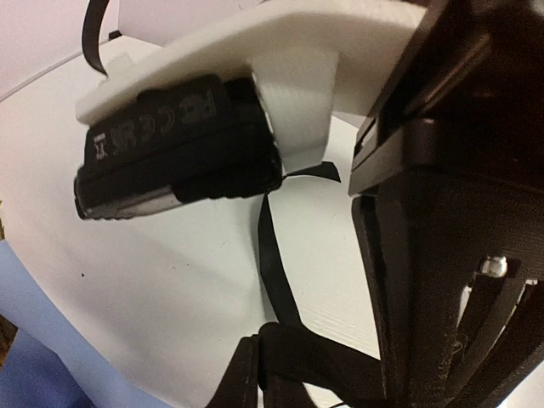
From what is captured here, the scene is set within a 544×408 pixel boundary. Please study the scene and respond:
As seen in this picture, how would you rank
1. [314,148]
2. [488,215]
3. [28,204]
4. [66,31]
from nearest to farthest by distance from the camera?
[488,215], [314,148], [28,204], [66,31]

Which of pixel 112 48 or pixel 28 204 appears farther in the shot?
pixel 112 48

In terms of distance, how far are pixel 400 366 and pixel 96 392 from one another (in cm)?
13.0

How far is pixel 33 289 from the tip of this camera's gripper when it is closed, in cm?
12.4

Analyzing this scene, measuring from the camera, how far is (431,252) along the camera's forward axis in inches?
1.61

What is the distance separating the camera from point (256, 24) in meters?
0.043

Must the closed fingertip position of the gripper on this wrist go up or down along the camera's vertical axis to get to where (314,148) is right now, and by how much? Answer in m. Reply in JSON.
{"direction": "up", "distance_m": 0.063}

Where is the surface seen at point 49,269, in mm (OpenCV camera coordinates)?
(-189, 62, 200)

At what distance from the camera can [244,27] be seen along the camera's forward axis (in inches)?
1.72

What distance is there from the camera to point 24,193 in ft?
0.766

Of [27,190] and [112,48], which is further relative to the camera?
[112,48]

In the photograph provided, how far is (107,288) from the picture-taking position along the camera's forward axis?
0.211 metres

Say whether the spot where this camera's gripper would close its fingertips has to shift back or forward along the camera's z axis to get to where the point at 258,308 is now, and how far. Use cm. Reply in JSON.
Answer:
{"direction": "forward", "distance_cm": 14.7}

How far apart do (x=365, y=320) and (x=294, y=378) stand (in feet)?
0.745

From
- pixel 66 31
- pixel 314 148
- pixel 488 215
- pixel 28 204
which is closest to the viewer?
pixel 488 215

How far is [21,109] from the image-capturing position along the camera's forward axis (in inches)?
11.89

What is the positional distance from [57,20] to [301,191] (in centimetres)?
51.8

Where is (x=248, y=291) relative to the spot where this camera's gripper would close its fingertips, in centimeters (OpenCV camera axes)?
(-1.5, 3.0, 15.5)

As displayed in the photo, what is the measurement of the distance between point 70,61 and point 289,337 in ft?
1.844

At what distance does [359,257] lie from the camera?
0.308m

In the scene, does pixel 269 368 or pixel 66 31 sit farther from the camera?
pixel 66 31

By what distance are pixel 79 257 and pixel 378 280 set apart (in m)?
0.247

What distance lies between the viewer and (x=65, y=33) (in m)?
0.394

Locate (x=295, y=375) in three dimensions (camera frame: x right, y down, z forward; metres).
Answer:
(0.008, 0.047, 0.067)

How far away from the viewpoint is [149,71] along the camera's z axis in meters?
0.051

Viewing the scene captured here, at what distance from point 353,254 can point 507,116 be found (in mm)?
290

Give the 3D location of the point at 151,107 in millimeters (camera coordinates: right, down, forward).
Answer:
(-23, -18, 53)
